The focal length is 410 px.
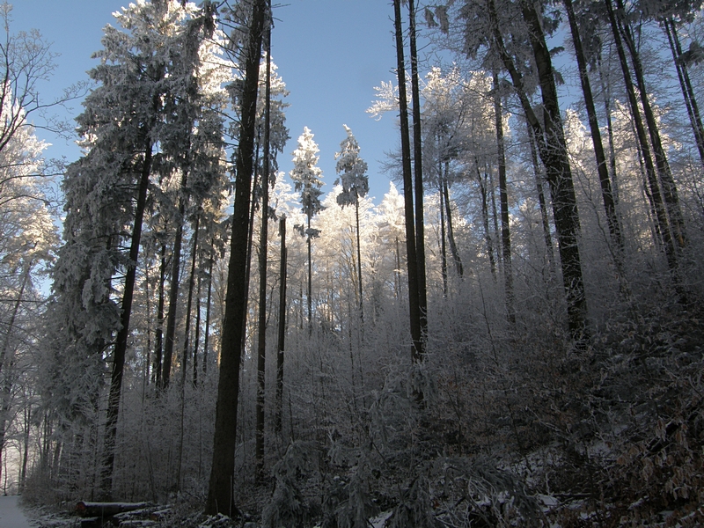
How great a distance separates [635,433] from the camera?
16.9 ft

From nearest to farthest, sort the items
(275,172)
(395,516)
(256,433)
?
(395,516) → (256,433) → (275,172)

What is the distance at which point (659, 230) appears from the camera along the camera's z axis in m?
9.93

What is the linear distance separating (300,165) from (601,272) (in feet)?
68.9

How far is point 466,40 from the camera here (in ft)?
33.2

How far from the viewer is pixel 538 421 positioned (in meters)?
5.88

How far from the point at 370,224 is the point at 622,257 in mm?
26550

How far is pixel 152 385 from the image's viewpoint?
19.8 meters

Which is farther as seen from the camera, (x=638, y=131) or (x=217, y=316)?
(x=217, y=316)

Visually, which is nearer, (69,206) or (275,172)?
(69,206)

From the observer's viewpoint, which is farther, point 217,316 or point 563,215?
point 217,316

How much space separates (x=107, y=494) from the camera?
12.3 meters

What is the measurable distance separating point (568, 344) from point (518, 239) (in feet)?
19.2

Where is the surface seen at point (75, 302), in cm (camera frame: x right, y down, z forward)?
(-895, 124, 1333)

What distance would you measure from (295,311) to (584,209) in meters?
26.4

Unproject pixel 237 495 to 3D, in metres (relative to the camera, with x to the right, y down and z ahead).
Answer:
(-3.01, 6.06, 10.81)

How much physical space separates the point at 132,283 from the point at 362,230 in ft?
65.7

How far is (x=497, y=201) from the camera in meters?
16.0

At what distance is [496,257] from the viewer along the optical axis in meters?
13.9

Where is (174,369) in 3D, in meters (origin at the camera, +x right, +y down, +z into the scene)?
(-11.58, 6.87, 26.92)

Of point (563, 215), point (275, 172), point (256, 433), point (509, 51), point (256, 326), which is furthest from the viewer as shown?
point (256, 326)

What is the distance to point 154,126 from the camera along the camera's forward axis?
1412cm

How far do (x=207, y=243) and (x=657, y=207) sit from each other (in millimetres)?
17731
